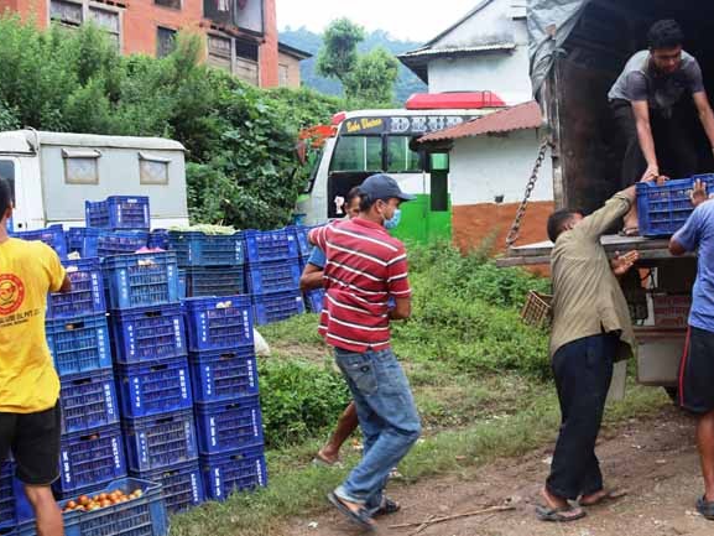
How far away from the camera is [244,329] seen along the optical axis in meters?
5.83

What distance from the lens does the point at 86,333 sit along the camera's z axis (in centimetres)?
506

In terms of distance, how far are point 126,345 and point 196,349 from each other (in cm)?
46

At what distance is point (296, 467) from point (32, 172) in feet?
19.5

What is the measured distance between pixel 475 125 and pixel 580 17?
361 inches

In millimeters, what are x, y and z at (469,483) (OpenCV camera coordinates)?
(721, 1379, 5957)

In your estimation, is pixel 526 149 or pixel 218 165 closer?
pixel 526 149

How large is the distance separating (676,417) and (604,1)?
133 inches

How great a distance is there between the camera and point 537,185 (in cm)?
1524

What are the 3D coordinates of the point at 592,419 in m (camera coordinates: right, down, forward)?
(1.30, 0.83, 5.12)

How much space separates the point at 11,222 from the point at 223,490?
6.13 m

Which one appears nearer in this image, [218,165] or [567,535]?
[567,535]

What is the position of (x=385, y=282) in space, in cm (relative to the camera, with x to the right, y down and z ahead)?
(15, 8, 499)

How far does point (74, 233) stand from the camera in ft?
32.2

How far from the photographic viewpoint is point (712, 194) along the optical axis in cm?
541

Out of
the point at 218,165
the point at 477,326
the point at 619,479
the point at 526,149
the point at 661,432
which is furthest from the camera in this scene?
the point at 218,165

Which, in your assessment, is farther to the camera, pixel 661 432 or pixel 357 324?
pixel 661 432

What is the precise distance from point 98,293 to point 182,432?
961mm

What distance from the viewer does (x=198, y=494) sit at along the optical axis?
5.51 m

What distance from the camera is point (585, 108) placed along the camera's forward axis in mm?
7278

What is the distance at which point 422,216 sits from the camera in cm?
1749

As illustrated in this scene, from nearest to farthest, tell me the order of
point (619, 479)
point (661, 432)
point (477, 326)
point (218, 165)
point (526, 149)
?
point (619, 479) → point (661, 432) → point (477, 326) → point (526, 149) → point (218, 165)

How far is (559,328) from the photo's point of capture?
17.2 ft
